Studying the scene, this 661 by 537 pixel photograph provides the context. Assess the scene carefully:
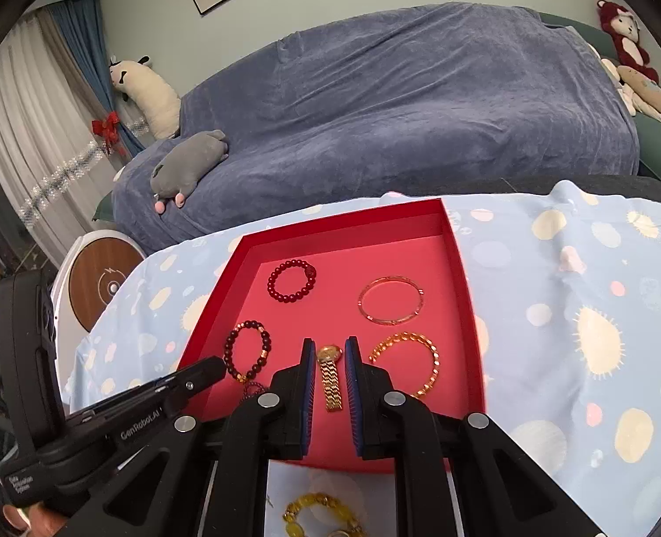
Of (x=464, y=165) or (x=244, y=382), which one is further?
(x=464, y=165)

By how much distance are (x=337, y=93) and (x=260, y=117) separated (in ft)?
1.360

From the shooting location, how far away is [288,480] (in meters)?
0.155

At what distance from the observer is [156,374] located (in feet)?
0.904

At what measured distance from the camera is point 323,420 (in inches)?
7.30

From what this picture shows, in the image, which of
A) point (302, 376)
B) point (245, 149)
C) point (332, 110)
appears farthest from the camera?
point (245, 149)

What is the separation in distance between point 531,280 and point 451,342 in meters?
0.105

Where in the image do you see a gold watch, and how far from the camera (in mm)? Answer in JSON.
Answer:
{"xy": [331, 376], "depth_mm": 202}

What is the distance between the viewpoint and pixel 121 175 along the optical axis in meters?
1.005

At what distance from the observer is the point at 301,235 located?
31.9cm

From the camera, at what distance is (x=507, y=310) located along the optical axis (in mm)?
196

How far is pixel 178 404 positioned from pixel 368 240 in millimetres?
250

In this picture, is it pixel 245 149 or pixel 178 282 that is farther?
pixel 245 149

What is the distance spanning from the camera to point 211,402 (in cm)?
22.5

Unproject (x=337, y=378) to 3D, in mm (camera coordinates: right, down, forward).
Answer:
(5, 86, 201)

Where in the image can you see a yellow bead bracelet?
(323, 525)

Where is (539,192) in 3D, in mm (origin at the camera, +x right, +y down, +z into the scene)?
(285, -108, 282)

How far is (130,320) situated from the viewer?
39.8 centimetres

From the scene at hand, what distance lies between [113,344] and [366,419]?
0.509m
